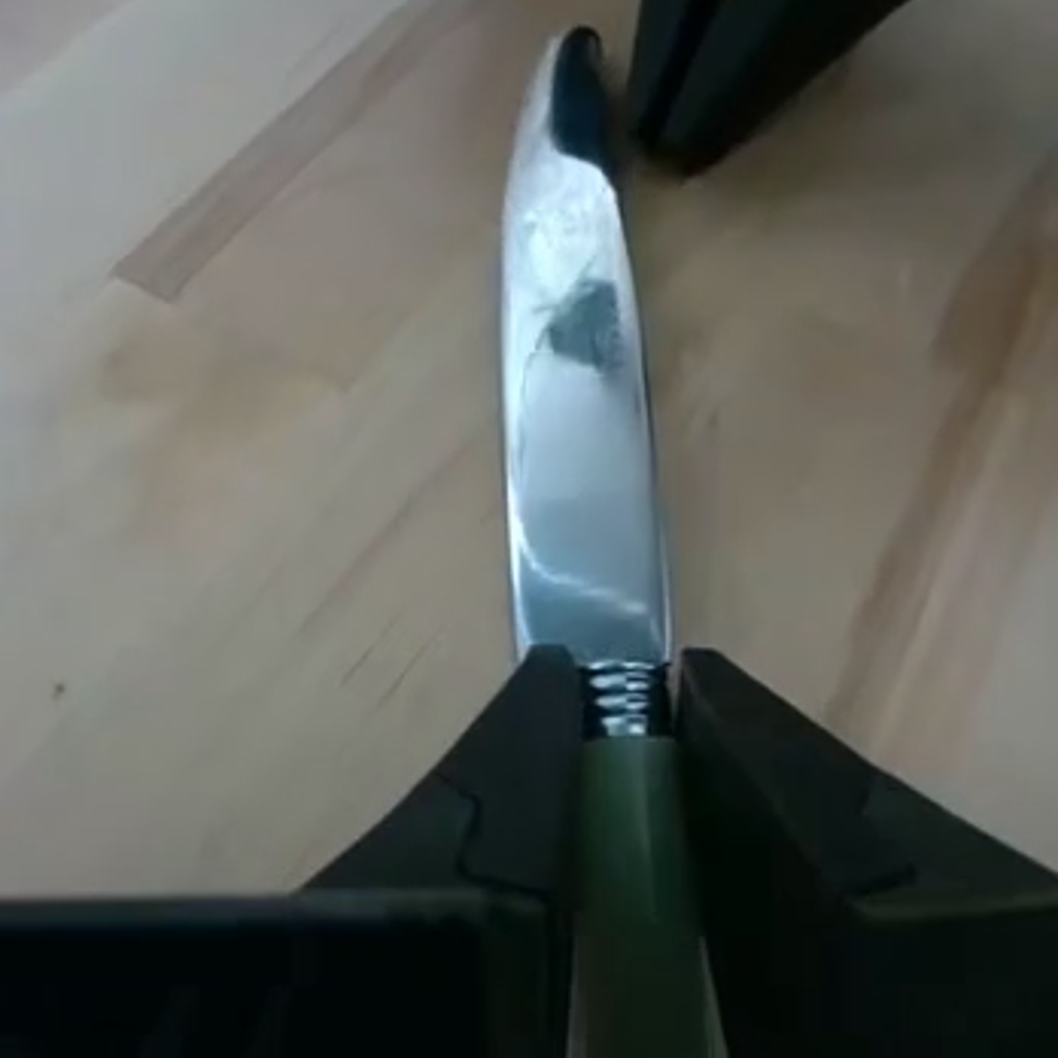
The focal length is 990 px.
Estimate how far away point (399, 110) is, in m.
0.149
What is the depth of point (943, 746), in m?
0.103
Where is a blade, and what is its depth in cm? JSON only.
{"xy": [585, 530], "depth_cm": 10.4}
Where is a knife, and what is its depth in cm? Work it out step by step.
Location: (579, 469)
Opposite edges: (513, 553), (665, 540)
Apparent span = sqrt((665 - 513)^2 + (553 - 540)^2) = 153 px
Physical span ≈ 1.6 cm
Distance = focal length * physical span / apparent span = 990 * 1.6 / 153 = 10.4 cm
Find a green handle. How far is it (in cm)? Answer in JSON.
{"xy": [639, 953], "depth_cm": 8.5}
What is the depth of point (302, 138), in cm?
14.7
